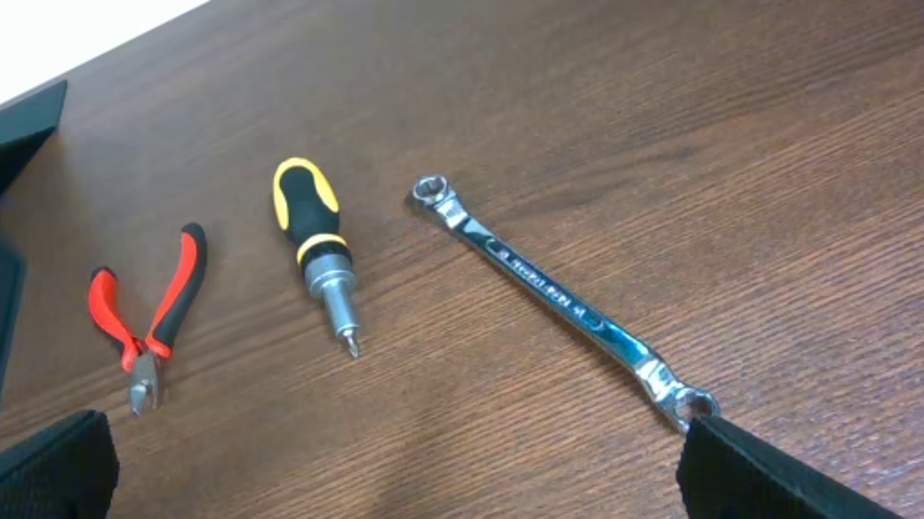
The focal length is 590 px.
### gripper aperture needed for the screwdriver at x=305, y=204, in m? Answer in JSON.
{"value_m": 0.023}

